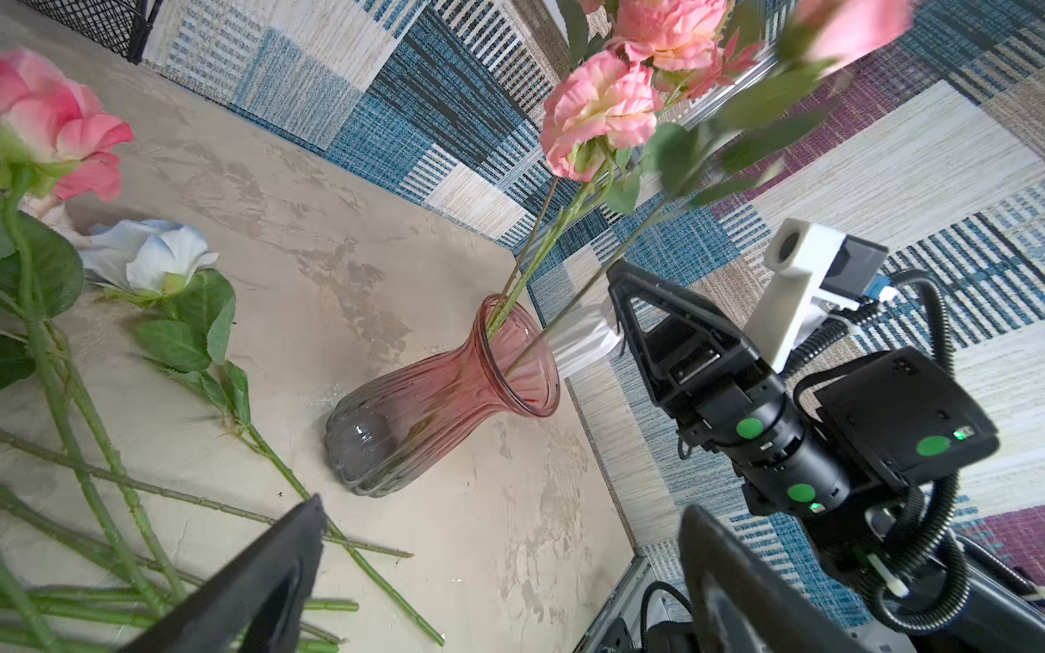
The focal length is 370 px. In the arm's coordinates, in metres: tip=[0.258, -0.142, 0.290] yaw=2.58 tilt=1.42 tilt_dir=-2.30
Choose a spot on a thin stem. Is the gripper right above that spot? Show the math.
Thin stem: pixel (81, 398)
Spot straight below the gripper: below the image
Gap right in the image ≈ -0.116 m
Gap up in the image ≈ 0.111 m
Image right, in the arm's axes = (cos(yaw), sin(yaw)) = (cos(2.58), sin(2.58)) = (-0.846, 0.533)
Image up, in the arm's axes = (-sin(yaw), cos(yaw)) = (-0.533, -0.846)
Move = gap right × image right + gap up × image up = -0.116 × (-0.846, 0.533) + 0.111 × (-0.533, -0.846) = (0.039, -0.156) m
Goal = tip + move = (0.258, -0.142) + (0.039, -0.156) = (0.297, -0.298) m
Distance to move = √(0.039² + (-0.156)²) = 0.161 m
Lined up (within 0.02 m)? 0.161 ≥ 0.02, so no
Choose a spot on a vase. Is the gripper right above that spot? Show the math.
Vase: pixel (397, 425)
Spot straight below the gripper: below the image
Gap right in the image ≈ 0.067 m
Gap up in the image ≈ 0.150 m
Image right, in the arm's axes = (cos(yaw), sin(yaw)) = (cos(2.58), sin(2.58)) = (-0.846, 0.533)
Image up, in the arm's axes = (-sin(yaw), cos(yaw)) = (-0.533, -0.846)
Move = gap right × image right + gap up × image up = 0.067 × (-0.846, 0.533) + 0.150 × (-0.533, -0.846) = (-0.137, -0.091) m
Goal = tip + move = (0.258, -0.142) + (-0.137, -0.091) = (0.121, -0.233) m
Distance to move = √((-0.137)² + (-0.091)²) = 0.164 m
Lined up (within 0.02 m)? 0.164 ≥ 0.02, so no
